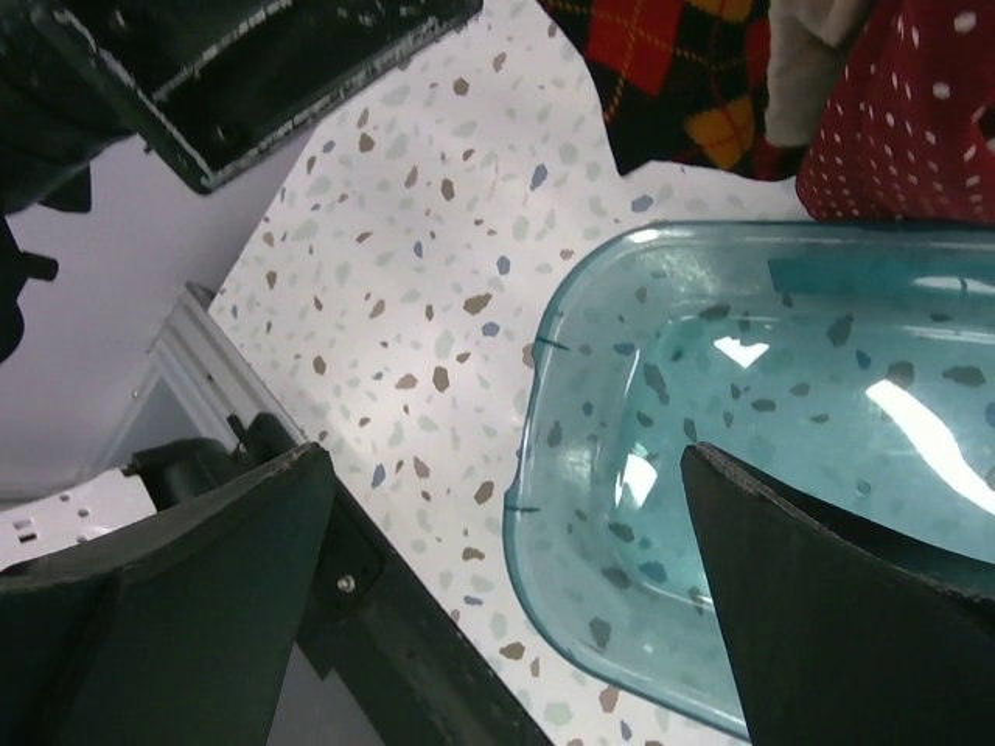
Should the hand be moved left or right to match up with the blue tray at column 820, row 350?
Right.
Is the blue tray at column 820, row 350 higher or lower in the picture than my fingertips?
Higher.
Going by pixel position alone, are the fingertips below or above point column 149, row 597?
Above.
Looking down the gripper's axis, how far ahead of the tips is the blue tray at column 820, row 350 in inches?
Approximately 6.6in.
